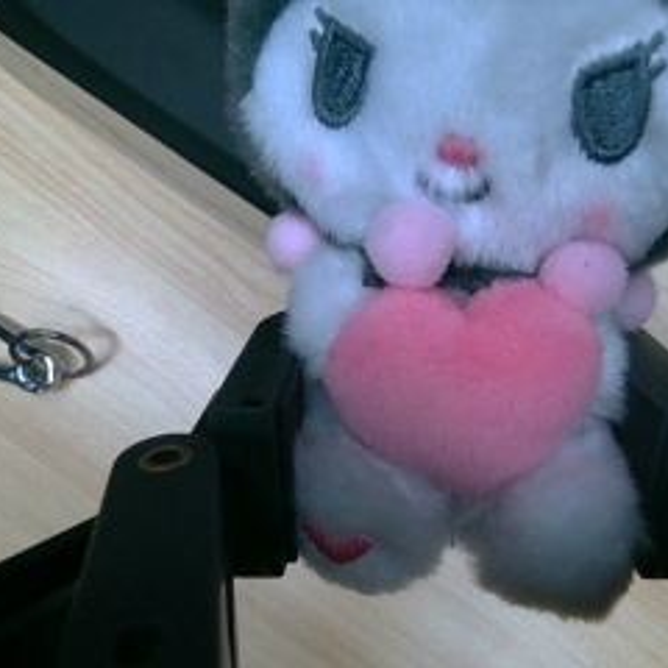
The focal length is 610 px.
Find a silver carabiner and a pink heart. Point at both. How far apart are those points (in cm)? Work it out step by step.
Silver carabiner: pixel (37, 371), depth: about 23.9 cm
Pink heart: pixel (463, 382), depth: about 6.9 cm
Offset across the image: about 15.0 cm
Depth offset = 23.9 - 6.9 = 17.0 cm
Total distance = sqrt(offset across the image^2 + depth offset^2) = sqrt(15.0^2 + 17.0^2) = 22.7 cm
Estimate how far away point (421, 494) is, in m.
0.073
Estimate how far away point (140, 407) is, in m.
0.244
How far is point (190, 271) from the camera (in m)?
0.240
